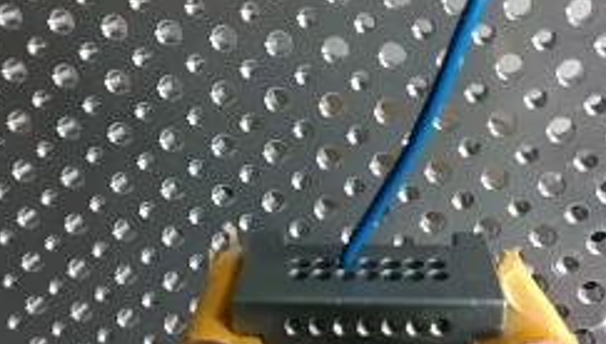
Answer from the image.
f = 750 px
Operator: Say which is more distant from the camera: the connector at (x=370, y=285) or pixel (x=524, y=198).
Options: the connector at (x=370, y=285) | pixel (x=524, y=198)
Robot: pixel (x=524, y=198)
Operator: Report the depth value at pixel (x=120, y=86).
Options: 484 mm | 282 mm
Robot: 282 mm
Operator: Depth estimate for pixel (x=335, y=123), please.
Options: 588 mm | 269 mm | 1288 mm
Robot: 269 mm
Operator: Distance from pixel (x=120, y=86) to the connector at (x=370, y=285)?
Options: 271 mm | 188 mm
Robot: 188 mm
